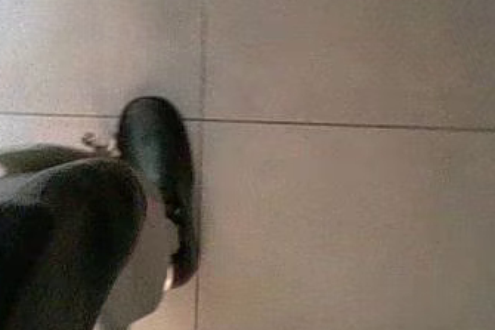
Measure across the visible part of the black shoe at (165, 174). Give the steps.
Real size ≈ 17.7 cm
Opposite edges: (136, 99), (198, 256)
Size in the image = √((198 - 136)² + (256 - 99)²) = 169 px
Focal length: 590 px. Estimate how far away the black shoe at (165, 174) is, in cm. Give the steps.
Distance = focal length · real size / size in the image = 590 · 17.7 / 169 = 61.8 cm
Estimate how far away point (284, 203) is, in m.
0.63
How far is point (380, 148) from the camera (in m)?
0.63
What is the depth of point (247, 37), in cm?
61.0
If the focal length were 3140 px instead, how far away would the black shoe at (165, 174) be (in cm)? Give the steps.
Distance = focal length · real size / size in the image = 3140 · 17.7 / 169 = 328.9 cm
